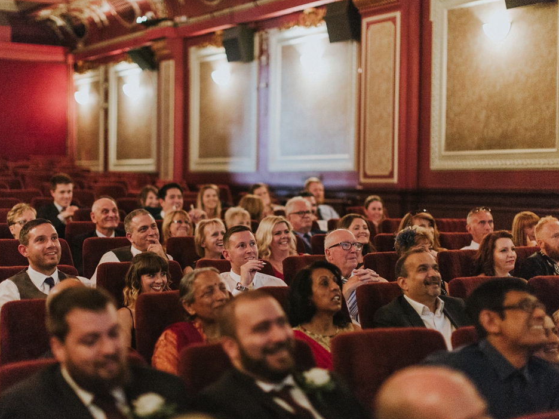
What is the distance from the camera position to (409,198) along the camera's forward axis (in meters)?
7.42

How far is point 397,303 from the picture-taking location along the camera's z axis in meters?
2.82

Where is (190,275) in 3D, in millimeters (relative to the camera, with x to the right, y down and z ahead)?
(-290, 214, 2484)

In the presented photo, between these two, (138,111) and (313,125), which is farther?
(138,111)

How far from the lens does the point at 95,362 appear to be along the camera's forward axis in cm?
150

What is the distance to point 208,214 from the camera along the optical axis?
249 inches

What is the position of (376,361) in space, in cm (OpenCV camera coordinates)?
(27, 42, 214)

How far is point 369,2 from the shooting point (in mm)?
7577

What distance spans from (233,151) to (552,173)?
477 centimetres

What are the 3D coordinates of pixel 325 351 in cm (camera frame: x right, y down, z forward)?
(15, 46, 251)

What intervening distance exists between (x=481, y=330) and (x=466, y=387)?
86cm

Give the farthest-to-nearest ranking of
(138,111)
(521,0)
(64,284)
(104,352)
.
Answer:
(138,111) → (521,0) → (64,284) → (104,352)

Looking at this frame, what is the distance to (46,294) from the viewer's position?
304cm

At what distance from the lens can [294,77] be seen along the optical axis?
9.10m

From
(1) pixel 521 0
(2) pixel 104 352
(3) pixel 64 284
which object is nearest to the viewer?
(2) pixel 104 352

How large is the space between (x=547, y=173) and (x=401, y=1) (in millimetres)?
2182

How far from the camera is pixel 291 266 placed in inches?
144

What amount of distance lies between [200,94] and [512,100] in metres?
5.14

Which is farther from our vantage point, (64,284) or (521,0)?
(521,0)

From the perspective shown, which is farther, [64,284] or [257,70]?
[257,70]

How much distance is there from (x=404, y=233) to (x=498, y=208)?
121 inches

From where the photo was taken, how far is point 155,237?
397 cm

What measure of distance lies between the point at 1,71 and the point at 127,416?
1418 cm
